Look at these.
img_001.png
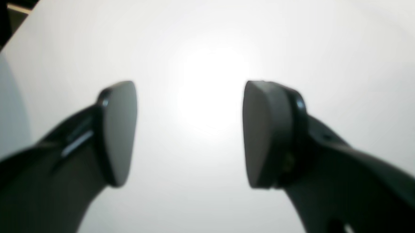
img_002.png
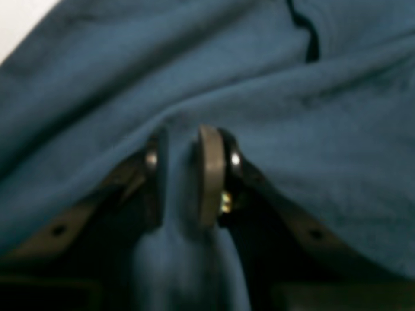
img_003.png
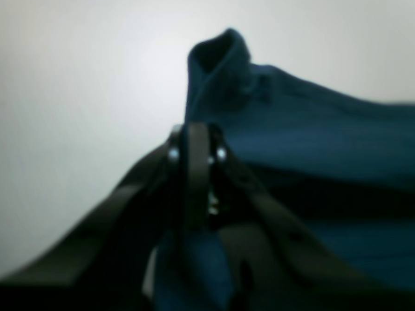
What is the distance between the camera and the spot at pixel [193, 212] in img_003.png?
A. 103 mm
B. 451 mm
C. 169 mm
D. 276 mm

A.

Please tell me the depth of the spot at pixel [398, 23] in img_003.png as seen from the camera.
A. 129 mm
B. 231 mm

B.

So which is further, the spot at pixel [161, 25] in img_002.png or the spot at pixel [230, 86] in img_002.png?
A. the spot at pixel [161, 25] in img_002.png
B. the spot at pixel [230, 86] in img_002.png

B.

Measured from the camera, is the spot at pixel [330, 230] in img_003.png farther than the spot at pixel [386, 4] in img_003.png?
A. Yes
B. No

B.

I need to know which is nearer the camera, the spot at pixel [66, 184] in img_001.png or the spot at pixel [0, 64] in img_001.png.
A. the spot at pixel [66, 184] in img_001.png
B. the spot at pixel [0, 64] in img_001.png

A.

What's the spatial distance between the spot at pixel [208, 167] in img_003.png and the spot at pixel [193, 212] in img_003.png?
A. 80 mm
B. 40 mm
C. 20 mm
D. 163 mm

C.

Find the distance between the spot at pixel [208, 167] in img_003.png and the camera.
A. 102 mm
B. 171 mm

A.

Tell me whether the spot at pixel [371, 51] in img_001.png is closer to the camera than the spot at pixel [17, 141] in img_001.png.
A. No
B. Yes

A.

